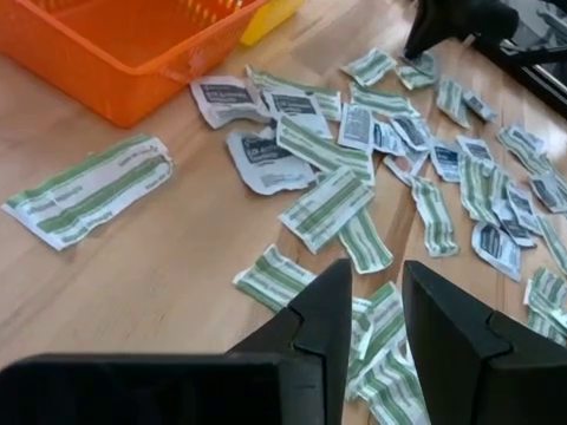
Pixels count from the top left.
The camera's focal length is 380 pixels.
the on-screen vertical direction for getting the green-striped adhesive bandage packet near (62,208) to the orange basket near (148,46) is up
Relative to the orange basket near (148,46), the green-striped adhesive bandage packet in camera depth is closer.
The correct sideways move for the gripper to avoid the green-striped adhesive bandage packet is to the right.
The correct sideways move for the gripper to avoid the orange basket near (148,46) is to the right.
